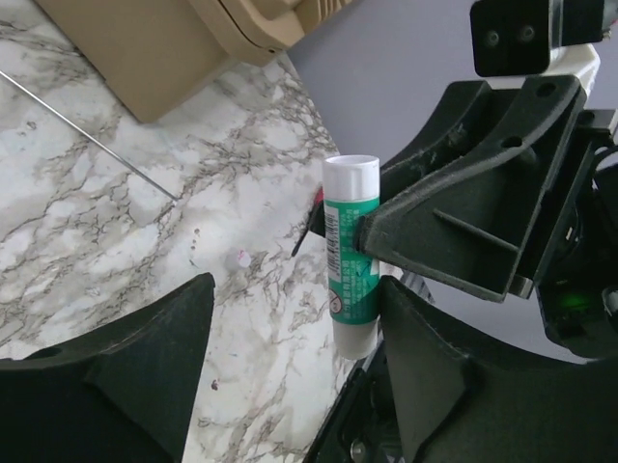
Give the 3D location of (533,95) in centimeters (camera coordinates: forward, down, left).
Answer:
(16.1, -6.0, -9.5)

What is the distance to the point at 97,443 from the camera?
2.73 inches

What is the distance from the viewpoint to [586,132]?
0.532 feet

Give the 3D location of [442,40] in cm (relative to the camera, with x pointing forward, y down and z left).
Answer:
(58.5, -30.5, -20.3)

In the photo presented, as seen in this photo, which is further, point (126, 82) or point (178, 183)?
point (178, 183)

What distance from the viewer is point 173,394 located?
0.104m

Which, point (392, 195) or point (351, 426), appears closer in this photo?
point (392, 195)

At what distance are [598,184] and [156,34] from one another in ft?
1.085

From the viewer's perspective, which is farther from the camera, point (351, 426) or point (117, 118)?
point (351, 426)

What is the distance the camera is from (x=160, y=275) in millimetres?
355

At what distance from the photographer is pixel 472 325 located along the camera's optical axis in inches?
30.53

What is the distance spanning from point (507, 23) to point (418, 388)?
0.192 meters

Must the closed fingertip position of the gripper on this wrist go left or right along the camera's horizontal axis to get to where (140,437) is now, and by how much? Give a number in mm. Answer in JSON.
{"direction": "left", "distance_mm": 32}

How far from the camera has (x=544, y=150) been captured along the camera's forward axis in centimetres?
15.9

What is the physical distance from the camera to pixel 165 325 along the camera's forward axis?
0.099m

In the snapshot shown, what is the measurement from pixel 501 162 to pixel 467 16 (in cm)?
53.1

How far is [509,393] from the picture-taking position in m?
0.051

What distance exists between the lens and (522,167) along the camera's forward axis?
159 millimetres

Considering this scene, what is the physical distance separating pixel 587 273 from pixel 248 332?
312mm

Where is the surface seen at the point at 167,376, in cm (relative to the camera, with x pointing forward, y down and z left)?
(10.0, 3.7, 3.9)

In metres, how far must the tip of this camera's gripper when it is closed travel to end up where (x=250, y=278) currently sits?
0.299

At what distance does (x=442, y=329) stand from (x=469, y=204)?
8.1cm

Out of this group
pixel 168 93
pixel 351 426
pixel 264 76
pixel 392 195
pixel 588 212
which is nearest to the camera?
pixel 392 195

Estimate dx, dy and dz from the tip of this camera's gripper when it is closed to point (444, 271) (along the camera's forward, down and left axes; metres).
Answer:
(0.005, -0.004, -0.061)

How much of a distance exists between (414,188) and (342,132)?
607 millimetres

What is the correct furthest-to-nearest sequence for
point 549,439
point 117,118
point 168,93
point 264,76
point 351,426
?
point 264,76 → point 351,426 → point 117,118 → point 168,93 → point 549,439

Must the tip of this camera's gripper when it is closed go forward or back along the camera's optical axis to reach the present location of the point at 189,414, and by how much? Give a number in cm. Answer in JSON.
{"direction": "back", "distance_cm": 2.9}
